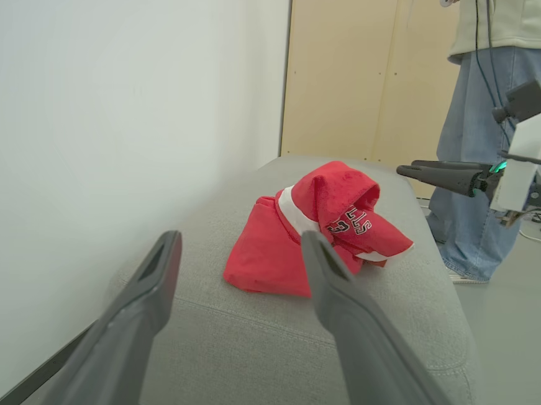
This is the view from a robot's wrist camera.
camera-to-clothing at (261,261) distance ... 42.2 centimetres
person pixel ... (496,75)
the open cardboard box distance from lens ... not visible
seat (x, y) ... (286,348)
